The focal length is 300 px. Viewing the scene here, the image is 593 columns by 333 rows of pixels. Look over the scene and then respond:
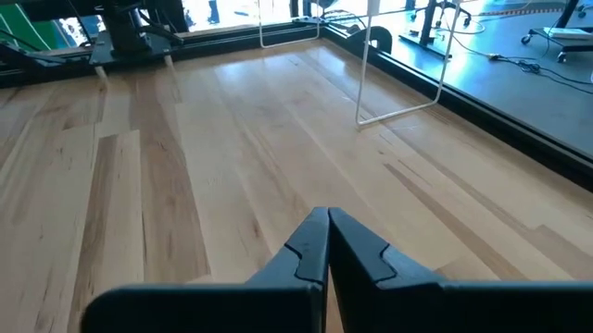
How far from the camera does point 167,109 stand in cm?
39.9

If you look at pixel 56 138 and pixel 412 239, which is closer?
pixel 412 239

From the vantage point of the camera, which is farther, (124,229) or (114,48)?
(114,48)

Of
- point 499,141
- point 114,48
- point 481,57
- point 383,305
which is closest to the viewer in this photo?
point 383,305

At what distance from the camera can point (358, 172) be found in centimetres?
29.3

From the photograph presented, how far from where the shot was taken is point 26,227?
246 mm

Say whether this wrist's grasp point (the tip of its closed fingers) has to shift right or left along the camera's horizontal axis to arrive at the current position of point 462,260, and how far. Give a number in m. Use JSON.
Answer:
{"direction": "right", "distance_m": 0.104}

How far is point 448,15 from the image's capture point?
342.8 centimetres

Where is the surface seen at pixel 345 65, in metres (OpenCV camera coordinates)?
(0.071, -0.171, 0.506)

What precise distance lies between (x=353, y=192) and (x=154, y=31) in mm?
477

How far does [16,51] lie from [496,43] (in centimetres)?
375.3

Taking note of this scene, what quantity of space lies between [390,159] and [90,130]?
0.35 meters

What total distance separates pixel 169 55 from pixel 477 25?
410.9 cm

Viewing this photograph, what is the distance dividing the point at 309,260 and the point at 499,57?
11.144ft

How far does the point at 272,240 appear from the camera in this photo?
0.23 meters

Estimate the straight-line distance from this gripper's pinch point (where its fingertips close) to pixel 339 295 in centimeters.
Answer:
2.9

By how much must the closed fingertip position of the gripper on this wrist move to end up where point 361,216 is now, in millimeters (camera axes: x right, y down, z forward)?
(38, 22, 140)

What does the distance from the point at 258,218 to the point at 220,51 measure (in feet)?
1.39

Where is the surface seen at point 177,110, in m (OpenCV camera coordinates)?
(-0.165, -0.075, 0.396)

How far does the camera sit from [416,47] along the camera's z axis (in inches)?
119.65

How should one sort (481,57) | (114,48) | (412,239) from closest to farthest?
(412,239)
(114,48)
(481,57)

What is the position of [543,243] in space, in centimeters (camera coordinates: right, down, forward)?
(18.0, 5.7, 22.4)

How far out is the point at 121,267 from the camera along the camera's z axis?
8.48 inches

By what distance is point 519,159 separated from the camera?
0.30 meters

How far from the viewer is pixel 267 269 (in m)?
0.06

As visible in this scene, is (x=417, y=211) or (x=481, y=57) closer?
(x=417, y=211)

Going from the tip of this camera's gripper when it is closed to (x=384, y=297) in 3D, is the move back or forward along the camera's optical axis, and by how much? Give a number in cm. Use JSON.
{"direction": "back", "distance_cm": 5.4}
